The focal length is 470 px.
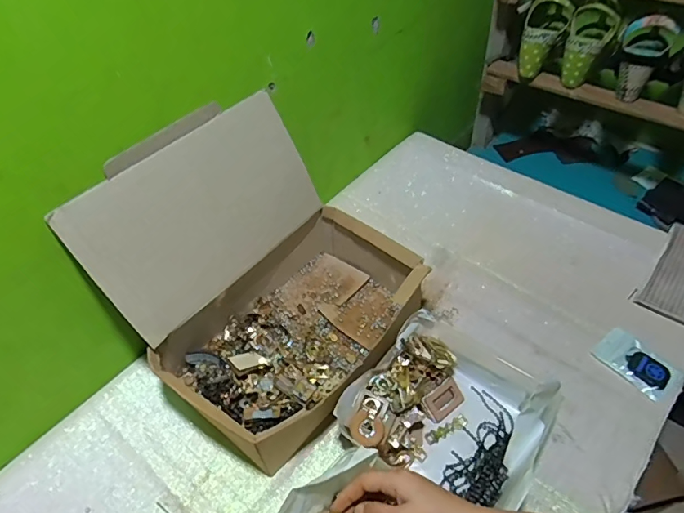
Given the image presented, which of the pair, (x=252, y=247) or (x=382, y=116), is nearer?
(x=252, y=247)

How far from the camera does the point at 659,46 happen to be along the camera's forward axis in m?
0.827

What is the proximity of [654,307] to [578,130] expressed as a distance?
2.045ft

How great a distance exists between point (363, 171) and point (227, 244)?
14.99 inches

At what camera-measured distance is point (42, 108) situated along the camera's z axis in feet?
1.433

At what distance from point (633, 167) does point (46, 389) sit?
1.173 metres

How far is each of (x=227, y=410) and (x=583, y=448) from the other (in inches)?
17.10

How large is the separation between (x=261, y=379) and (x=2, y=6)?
44.8 centimetres

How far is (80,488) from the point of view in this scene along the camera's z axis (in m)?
0.562

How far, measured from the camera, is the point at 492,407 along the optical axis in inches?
23.47

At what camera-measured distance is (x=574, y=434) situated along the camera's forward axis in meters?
0.571

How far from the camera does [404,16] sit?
783mm

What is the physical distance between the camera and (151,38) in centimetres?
49.4

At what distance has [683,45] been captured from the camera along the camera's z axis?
2.592ft

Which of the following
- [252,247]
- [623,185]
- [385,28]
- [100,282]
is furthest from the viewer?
[623,185]

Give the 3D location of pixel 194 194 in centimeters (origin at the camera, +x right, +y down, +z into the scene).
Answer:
(-18.8, -7.9, 59.1)

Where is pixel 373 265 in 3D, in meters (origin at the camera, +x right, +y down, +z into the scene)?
(0.049, 0.013, 0.718)

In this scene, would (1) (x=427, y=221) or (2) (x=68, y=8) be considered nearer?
(2) (x=68, y=8)

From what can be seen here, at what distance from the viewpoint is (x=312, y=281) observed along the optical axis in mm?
743

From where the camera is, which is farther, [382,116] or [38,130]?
[382,116]

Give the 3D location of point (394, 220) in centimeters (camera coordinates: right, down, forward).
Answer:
(9.4, -6.4, 83.6)

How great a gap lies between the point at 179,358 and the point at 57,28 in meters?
0.404

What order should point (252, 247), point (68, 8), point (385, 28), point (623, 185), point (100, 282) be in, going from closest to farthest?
point (68, 8) → point (100, 282) → point (252, 247) → point (385, 28) → point (623, 185)
